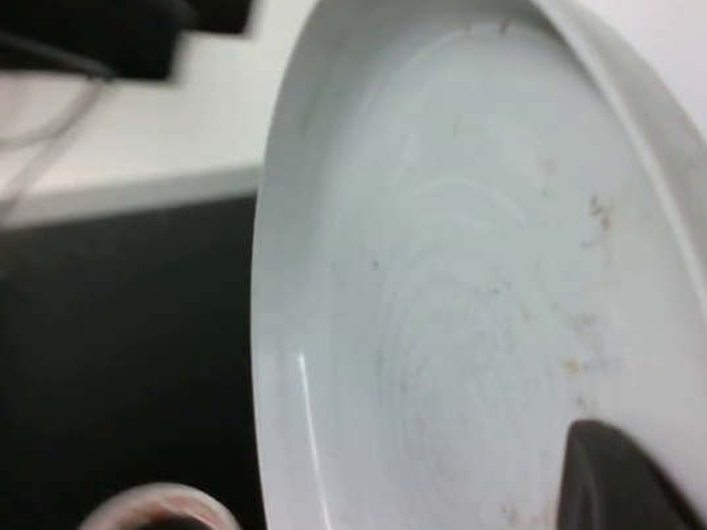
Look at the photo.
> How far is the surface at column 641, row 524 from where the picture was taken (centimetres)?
8.7
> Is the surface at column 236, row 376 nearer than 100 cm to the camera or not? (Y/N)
Y.
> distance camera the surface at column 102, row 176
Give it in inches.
27.4
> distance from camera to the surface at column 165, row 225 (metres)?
0.662
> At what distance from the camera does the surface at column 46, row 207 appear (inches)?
26.4
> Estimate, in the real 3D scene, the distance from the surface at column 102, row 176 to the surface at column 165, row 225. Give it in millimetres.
84
